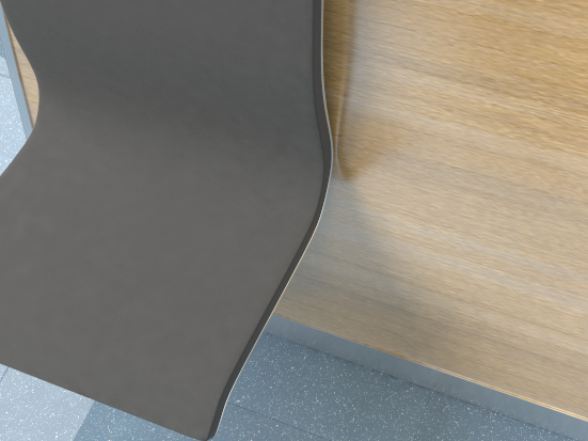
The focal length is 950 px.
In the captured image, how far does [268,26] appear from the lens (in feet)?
3.90

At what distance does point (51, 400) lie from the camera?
1722mm

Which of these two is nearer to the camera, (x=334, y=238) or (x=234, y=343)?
(x=234, y=343)

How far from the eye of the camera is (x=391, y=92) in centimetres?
126

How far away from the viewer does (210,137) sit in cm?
141

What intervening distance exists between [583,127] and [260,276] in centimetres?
48

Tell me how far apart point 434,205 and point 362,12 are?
309mm

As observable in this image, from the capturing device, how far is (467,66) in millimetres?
1177

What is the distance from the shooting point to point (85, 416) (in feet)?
5.57

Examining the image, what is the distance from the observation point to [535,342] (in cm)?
143

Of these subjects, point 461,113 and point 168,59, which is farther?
point 168,59

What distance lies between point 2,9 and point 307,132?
0.54 metres

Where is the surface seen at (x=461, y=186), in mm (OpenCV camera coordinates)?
(233, -48, 1303)

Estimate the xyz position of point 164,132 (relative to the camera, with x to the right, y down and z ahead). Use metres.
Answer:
(-0.19, -0.13, 1.45)

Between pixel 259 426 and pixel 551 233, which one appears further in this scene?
pixel 259 426

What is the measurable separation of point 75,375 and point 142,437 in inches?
15.6

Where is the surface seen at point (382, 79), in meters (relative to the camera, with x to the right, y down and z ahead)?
(0.12, -0.19, 1.25)

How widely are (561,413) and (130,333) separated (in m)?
0.70

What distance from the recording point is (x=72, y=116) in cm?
151

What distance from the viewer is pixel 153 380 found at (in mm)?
1265

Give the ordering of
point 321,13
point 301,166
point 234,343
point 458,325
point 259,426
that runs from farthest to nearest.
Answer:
point 259,426 → point 458,325 → point 301,166 → point 234,343 → point 321,13

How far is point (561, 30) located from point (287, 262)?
0.50 meters

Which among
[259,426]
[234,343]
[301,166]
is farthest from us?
[259,426]
